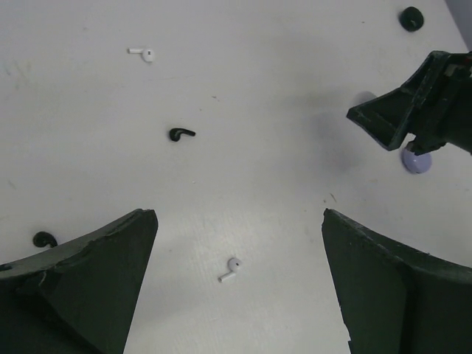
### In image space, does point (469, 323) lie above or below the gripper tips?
Below

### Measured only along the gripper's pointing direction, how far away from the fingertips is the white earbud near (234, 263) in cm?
About 6.0 cm

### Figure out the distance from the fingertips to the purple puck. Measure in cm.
About 43.3 cm

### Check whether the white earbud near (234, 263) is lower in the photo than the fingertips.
Yes

